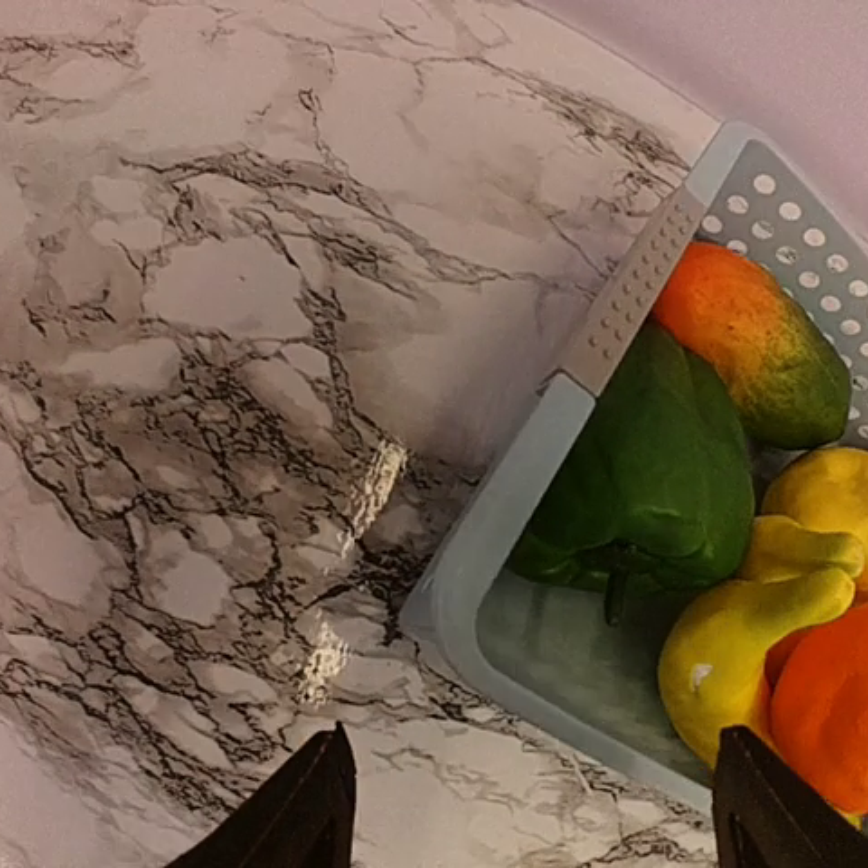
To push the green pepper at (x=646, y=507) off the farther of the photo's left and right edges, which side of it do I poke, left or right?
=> Right
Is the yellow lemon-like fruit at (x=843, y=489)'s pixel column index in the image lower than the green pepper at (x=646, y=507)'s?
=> No
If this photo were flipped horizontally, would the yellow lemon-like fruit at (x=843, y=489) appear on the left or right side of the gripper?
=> Left
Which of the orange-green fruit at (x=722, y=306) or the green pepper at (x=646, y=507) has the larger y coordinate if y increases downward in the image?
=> The green pepper
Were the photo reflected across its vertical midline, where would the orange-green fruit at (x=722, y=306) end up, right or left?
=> Left
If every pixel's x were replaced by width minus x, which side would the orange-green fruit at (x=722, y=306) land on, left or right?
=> Left
